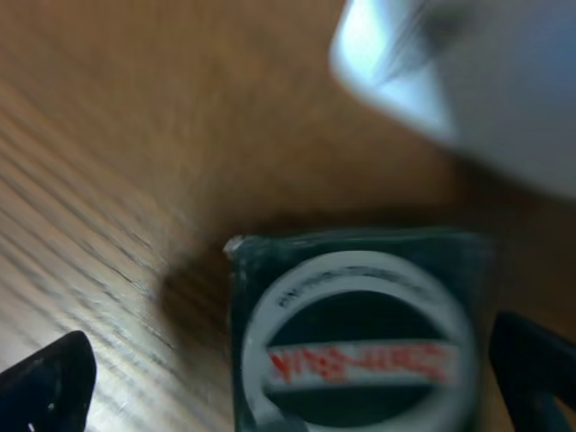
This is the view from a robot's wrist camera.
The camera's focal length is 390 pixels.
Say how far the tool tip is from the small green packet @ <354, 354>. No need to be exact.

approximately 18 mm

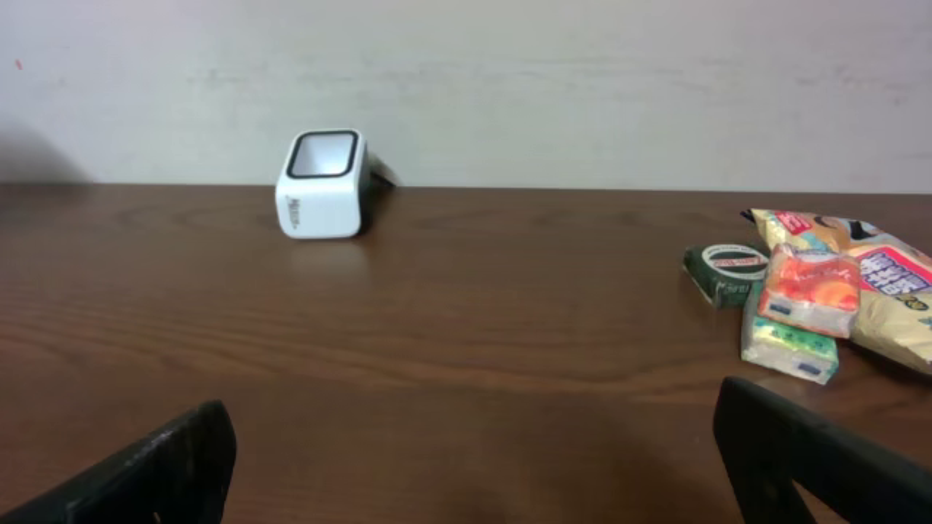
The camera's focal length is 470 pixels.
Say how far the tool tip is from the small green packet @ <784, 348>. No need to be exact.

approximately 310 mm

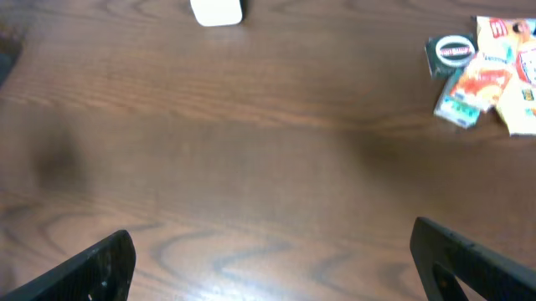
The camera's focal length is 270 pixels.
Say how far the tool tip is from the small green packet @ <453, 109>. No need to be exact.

approximately 409 mm

